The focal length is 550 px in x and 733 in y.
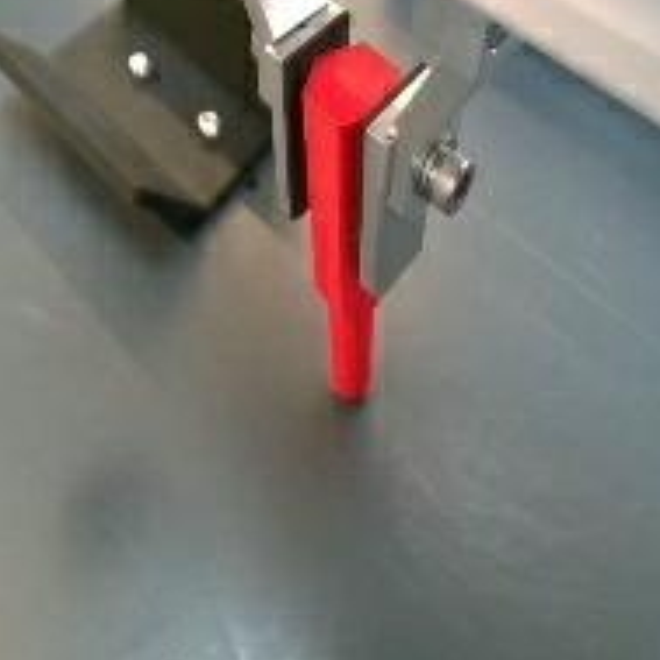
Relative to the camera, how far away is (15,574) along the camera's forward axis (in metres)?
0.18

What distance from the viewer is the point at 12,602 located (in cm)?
17.7

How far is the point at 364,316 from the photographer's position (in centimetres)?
17.5

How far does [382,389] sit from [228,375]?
0.196 feet

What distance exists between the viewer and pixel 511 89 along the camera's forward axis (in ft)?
0.92

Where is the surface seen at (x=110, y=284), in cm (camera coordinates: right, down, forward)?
(-9.4, -1.4, 23.0)

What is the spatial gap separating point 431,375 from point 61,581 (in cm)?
14.3

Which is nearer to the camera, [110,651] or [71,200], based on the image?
[110,651]

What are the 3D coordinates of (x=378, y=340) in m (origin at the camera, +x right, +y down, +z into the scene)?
(0.019, 0.003, 0.219)

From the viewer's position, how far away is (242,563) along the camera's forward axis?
0.18 m

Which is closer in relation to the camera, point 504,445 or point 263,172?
point 504,445

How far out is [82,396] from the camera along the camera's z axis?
0.21m

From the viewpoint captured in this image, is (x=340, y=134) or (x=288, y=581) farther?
(x=288, y=581)

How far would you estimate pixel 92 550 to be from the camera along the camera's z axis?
185 mm

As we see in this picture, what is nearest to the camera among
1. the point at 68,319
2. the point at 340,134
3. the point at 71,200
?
the point at 340,134

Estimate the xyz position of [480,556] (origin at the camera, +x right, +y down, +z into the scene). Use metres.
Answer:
(0.051, 0.058, 0.185)

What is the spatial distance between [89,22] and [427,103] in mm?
250

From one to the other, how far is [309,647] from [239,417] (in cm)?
6.7

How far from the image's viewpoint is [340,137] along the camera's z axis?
0.401ft

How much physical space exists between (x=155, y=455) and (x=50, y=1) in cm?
22.9

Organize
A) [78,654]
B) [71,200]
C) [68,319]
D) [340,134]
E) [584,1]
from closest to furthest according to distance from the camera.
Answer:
[584,1], [340,134], [78,654], [68,319], [71,200]

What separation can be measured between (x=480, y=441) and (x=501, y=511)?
20mm

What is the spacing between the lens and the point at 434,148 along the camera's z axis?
112 millimetres
